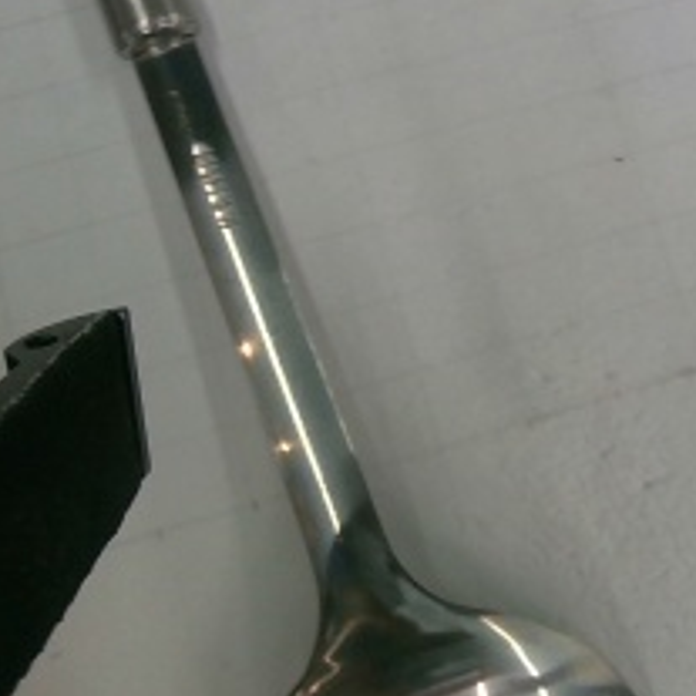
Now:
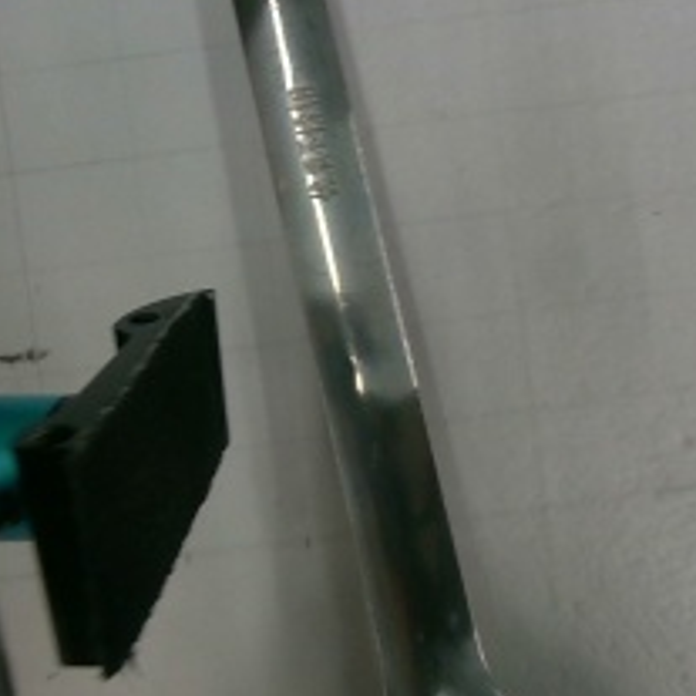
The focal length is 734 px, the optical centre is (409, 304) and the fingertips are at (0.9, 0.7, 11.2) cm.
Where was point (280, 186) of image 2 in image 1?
[199, 231]
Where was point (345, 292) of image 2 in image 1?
[255, 296]
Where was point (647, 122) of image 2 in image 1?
[468, 144]
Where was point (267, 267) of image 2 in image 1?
[197, 292]
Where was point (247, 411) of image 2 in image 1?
[196, 406]
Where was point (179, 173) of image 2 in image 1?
[121, 232]
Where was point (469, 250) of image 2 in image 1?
[349, 256]
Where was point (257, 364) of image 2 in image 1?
[197, 369]
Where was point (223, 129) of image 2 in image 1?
[151, 195]
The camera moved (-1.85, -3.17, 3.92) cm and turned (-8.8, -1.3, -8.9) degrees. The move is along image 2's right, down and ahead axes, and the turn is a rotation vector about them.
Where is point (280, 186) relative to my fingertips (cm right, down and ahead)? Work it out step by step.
Same point in image 1: (199, 231)
Lens distortion: small
Corrected for the turn = (199, 231) rotated by (8.8, 1.3, 8.9) degrees = (234, 84)
Shift in y = 84 − 186 = -102 px
Pixels from centre = 84 − 304 = -220 px
Depth = (focal length × move down − pixels from centre × move ahead) ÷ shift = (734 × (-3.17) − (-220) × 3.92) ÷ (-102) = (-2326.78 − (-862.4)) ÷ (-102) = -1464.38 ÷ (-102) = 14.4 cm
Right of the camera = (x − centre x) × depth ÷ focal length = (280 − 409) × 14.4 ÷ 734 = -2.5 cm
Down from the camera = (y − centre y) × depth ÷ focal length = (186 − 304) × 14.4 ÷ 734 = -2.3 cm
Offset = (right, down, depth) − fingertips = (-2.5, -2.3, 14.4) − (0.9, 0.7, 11.2) = (-3.4, -3.0, 3.2) cm
Between the fingers? no
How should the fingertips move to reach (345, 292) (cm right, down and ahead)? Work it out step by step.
Same point in image 1: (255, 296)
Lens distortion: small
Corrected for the turn = (255, 296) rotated by (8.8, 1.3, 8.9) degrees = (282, 160)
Shift in y = 160 − 292 = -132 px
Pixels from centre = 160 − 304 = -144 px
Depth = (focal length × move down − pixels from centre × move ahead) ÷ shift = (734 × (-3.17) − (-144) × 3.92) ÷ (-132) = (-2326.78 − (-564.48)) ÷ (-132) = -1762.3 ÷ (-132) = 13.4 cm
Right of the camera = (x − centre x) × depth ÷ focal length = (345 − 409) × 13.4 ÷ 734 = -1.2 cm
Down from the camera = (y − centre y) × depth ÷ focal length = (292 − 304) × 13.4 ÷ 734 = -0.2 cm
Offset = (right, down, depth) − fingertips = (-1.2, -0.2, 13.4) − (0.9, 0.7, 11.2) = (-2.1, -0.9, 2.2) cm
Between the fingers? no
